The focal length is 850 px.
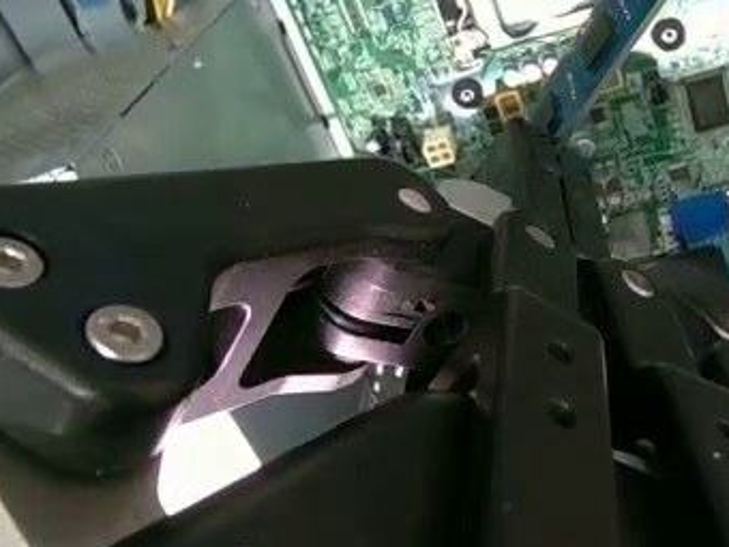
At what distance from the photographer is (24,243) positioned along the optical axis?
8.1 centimetres

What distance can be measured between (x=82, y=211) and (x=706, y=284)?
8.63 inches

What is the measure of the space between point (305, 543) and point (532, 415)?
2.4cm

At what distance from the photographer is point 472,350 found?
9.6 centimetres

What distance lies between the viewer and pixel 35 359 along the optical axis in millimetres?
72

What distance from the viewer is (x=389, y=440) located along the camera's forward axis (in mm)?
81

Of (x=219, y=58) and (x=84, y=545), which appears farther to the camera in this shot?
(x=219, y=58)

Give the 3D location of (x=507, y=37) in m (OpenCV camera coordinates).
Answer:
(0.050, -0.082, 0.289)

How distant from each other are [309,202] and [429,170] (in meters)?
0.228

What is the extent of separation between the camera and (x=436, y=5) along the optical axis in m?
0.289

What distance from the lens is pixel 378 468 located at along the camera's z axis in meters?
0.077

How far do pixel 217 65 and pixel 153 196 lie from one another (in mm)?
175

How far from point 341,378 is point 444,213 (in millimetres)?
28

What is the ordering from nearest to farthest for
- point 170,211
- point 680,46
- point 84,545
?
point 84,545 → point 170,211 → point 680,46

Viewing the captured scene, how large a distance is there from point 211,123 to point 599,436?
189 millimetres

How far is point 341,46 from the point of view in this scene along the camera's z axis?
30.7 centimetres

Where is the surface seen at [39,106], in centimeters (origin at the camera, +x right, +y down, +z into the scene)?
(-9.2, -4.8, 25.3)

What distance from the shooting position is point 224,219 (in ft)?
0.314

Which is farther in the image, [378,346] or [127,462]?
[378,346]

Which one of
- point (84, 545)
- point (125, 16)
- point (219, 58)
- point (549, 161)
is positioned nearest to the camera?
point (84, 545)

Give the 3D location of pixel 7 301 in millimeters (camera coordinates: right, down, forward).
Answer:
(-30, 2, 75)

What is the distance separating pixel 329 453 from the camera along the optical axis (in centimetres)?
7.7

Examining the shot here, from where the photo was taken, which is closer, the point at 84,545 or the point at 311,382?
the point at 84,545
